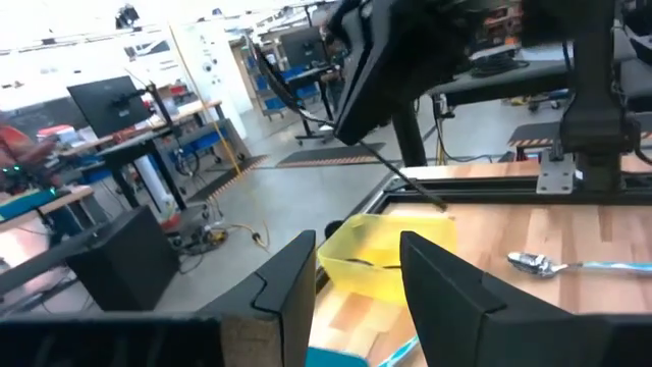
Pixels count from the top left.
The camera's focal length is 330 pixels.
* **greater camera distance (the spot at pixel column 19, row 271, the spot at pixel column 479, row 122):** spot at pixel column 479, row 122
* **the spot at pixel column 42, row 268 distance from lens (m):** 2.1
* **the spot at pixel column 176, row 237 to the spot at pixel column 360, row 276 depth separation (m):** 2.5
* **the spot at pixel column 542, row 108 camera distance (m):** 3.3
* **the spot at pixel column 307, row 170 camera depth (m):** 3.9
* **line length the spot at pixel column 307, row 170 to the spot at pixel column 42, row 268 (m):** 2.5
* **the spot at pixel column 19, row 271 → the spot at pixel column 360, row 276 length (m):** 2.5
